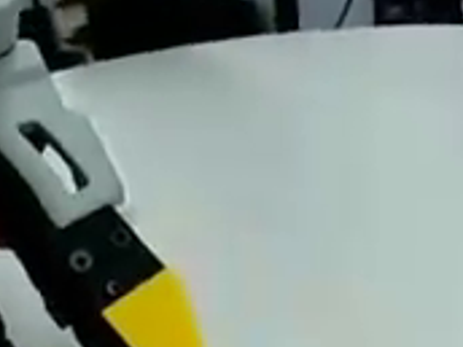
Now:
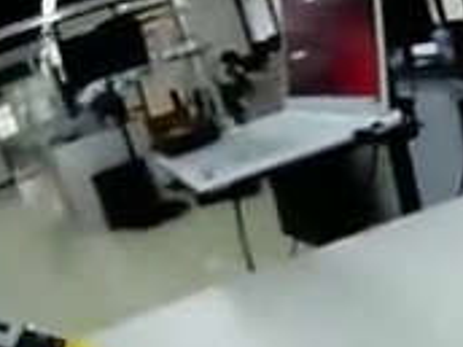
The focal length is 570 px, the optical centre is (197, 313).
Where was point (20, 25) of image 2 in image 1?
out of view
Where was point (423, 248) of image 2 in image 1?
[282, 57]
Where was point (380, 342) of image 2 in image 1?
[207, 113]
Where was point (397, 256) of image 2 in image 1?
[251, 60]
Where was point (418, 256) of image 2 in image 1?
[274, 61]
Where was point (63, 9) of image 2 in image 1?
out of view
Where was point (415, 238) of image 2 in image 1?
[277, 50]
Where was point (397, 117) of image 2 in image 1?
out of view
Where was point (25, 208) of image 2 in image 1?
out of view
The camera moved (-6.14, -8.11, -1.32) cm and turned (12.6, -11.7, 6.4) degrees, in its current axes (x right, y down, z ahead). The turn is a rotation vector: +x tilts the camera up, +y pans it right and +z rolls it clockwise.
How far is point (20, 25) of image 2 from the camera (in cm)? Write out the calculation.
Match in image 1: out of view, so can't triangulate
Depth by eye ≈ 418.0 cm
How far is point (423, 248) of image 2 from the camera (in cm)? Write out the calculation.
Match in image 1: (282, 57)
Lens distortion: too large to triangulate
Depth by eye ≈ 53.6 cm
